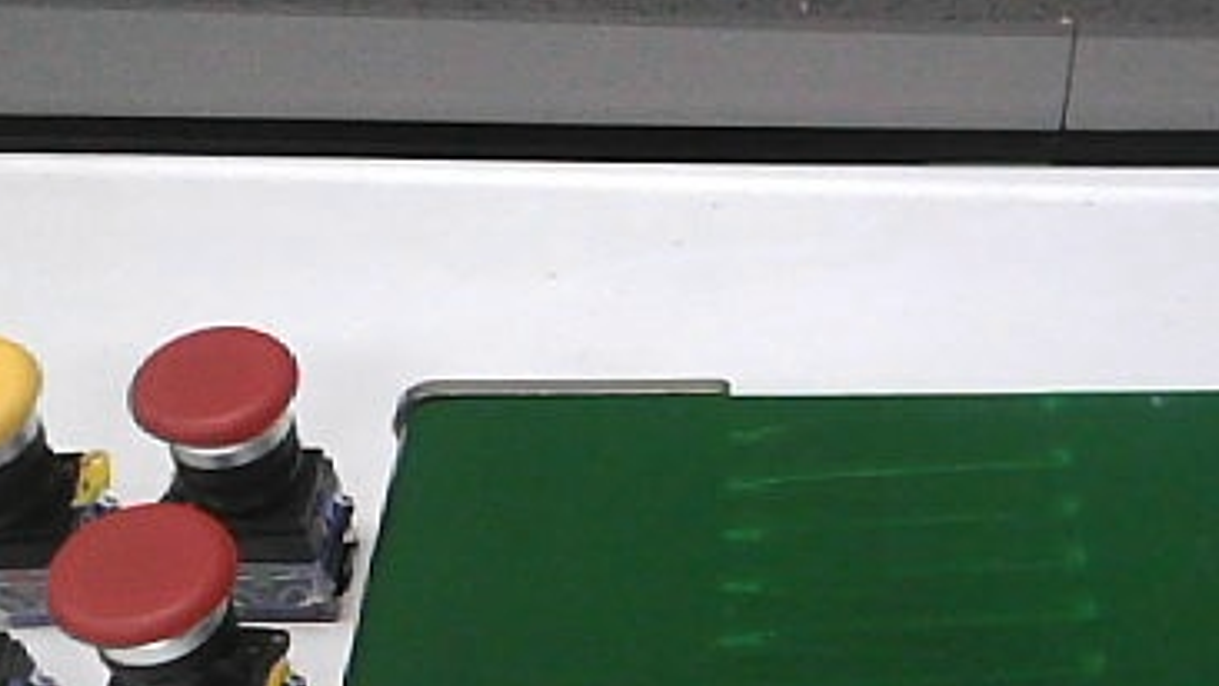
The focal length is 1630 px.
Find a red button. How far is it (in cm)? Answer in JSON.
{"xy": [218, 384], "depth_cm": 38.3}
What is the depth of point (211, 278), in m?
0.521
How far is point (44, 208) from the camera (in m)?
0.544
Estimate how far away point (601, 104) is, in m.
0.563
